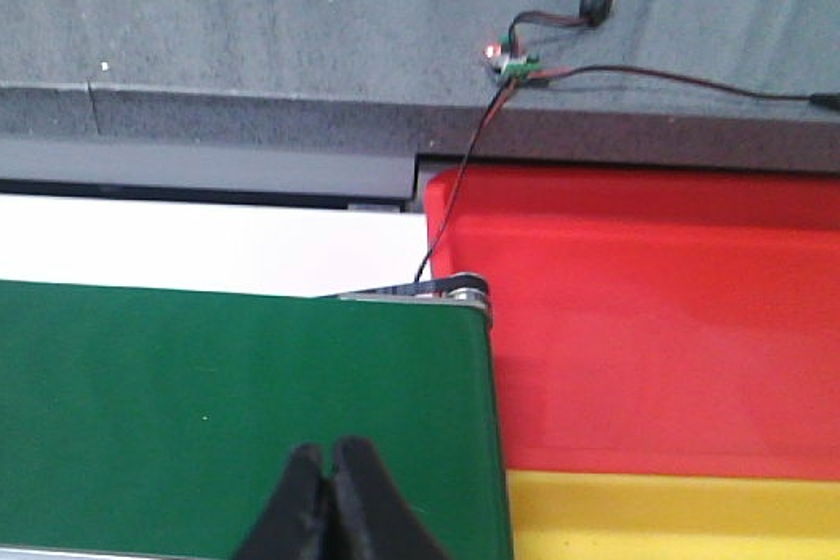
- what's the forward distance to the red tray located at (668,300) from the fingertips along the tool axis
Roughly is fine. Answer in a sentence.
- Moving straight along its axis, the tool tip reaches the level of the red tray located at (668,300) after 15 inches.
- In which lateral direction, left or right, does the red tray located at (668,300) sit relative to the gripper? Answer in a sentence.
- Aligning the TCP with the red tray located at (668,300) requires a shift to the right.
